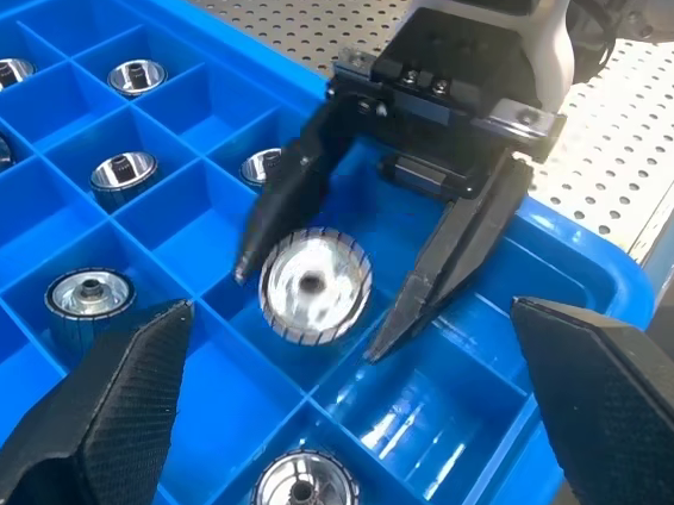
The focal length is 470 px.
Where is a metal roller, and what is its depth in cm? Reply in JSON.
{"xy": [87, 299], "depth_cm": 18.2}
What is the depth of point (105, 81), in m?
0.27
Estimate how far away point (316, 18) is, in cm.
39.2
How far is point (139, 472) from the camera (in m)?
0.07
